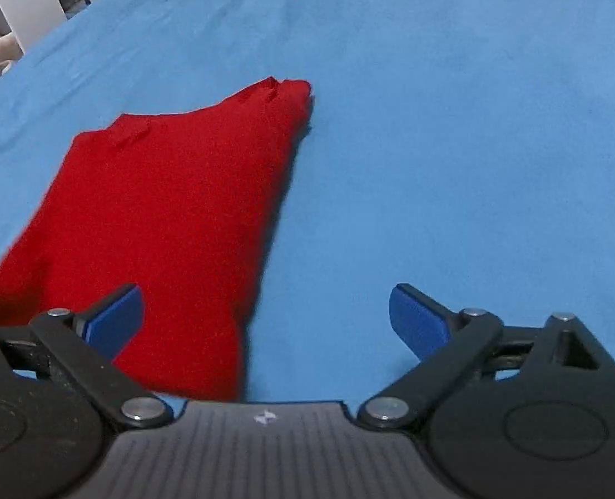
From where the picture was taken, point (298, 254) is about 29.3cm away.
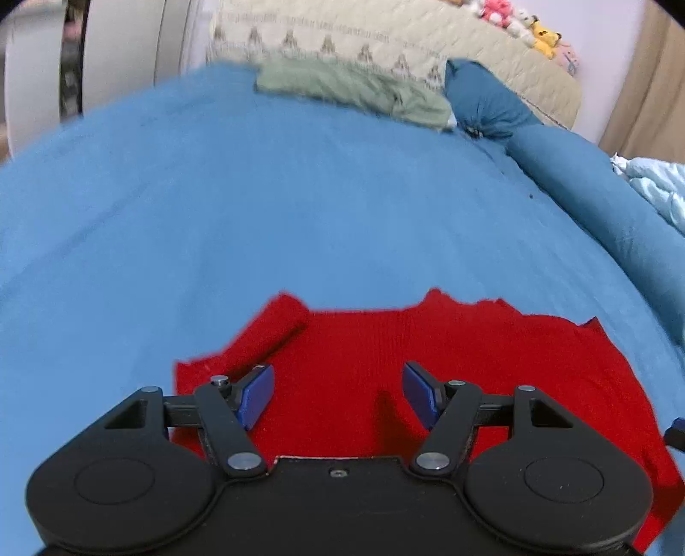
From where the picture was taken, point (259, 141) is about 44.0cm away.
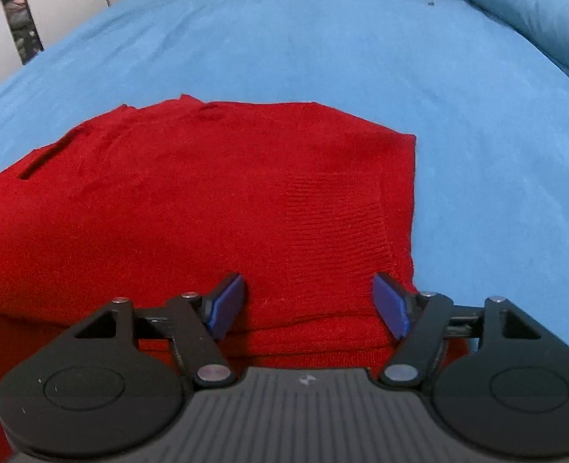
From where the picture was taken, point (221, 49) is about 37.6cm away.
